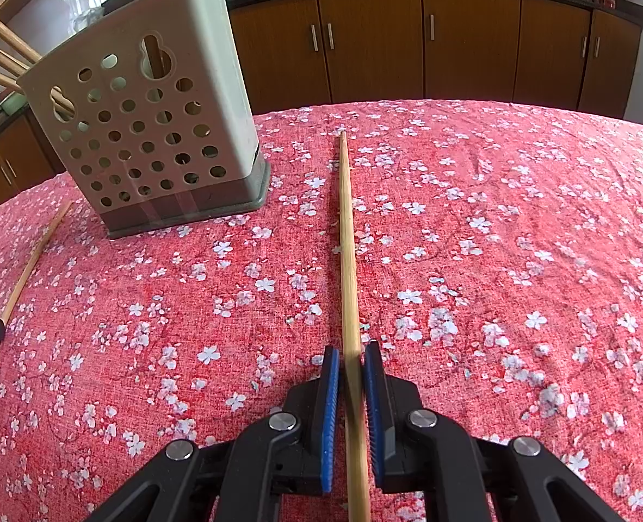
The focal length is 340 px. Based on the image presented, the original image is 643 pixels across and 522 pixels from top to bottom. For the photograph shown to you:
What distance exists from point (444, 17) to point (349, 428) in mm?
1381

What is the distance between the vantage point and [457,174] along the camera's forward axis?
8.13 inches

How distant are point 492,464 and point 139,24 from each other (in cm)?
21.2

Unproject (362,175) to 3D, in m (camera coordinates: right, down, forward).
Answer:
(0.026, -0.057, 0.217)

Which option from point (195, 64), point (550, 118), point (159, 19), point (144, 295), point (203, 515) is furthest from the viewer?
point (550, 118)

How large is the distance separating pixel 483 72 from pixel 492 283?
1388 millimetres

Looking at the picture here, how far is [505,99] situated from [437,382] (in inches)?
60.03

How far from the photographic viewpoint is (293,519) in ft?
0.30

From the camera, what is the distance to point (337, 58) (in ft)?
3.69

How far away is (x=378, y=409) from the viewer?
3.05 inches

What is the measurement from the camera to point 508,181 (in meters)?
0.20

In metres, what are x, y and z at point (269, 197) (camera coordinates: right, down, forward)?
(-0.035, -0.042, 0.217)

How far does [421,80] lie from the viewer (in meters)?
1.18

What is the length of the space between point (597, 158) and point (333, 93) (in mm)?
1204

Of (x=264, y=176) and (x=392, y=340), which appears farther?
(x=264, y=176)

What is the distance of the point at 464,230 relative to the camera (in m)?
0.17

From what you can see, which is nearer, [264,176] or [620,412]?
[620,412]

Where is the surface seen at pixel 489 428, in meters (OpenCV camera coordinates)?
(0.061, 0.062, 0.101)

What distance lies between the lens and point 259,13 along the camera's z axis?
3.201 feet

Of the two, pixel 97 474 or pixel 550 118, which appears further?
pixel 550 118

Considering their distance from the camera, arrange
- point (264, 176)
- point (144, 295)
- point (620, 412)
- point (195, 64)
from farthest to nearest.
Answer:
point (264, 176) → point (144, 295) → point (195, 64) → point (620, 412)

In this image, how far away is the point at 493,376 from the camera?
0.12m

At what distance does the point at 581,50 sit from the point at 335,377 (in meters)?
1.71
